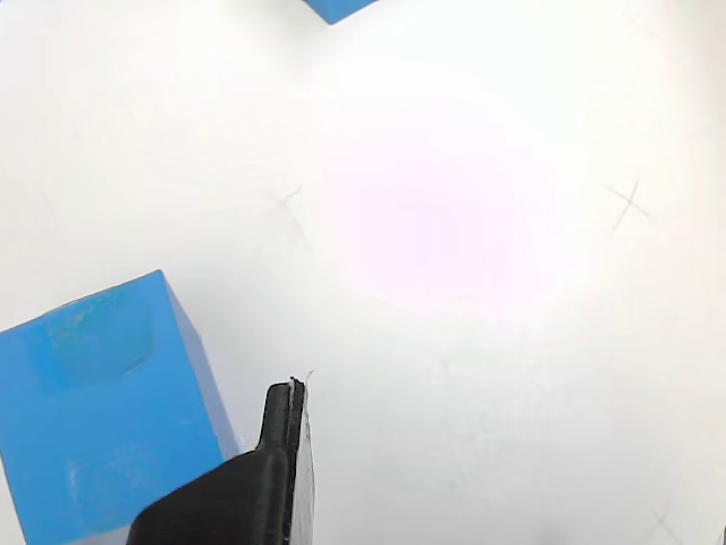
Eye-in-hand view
Guess how far the surface at (331, 350) is from the lens. Answer in a sentence. From the viewpoint of this photo, the surface at (331, 350) is 21.2 cm away.
What depth does the camera see the surface at (191, 221) at? Answer in a sentence. From where the picture was taken, the surface at (191, 221) is about 22.4 cm away.
Now find how far the surface at (383, 484) is from the surface at (416, 376). Answer in a sentence. Going straight from the surface at (416, 376) to the surface at (383, 484) covers 3.1 cm.
What's the depth of the surface at (383, 484) in this frame? Answer in a sentence. Relative to the camera, the surface at (383, 484) sits at a depth of 20.0 cm.
Distance of the surface at (660, 467) from the lens? Answer in a sentence. Measured from the camera, the surface at (660, 467) is 20.4 cm away.
Tell me the distance between the camera and the surface at (666, 445). Answer in a sentence. The scene depth at the surface at (666, 445) is 20.6 cm.
distance camera the surface at (582, 453)
Answer in a sentence. The surface at (582, 453) appears at a camera distance of 20.5 cm.
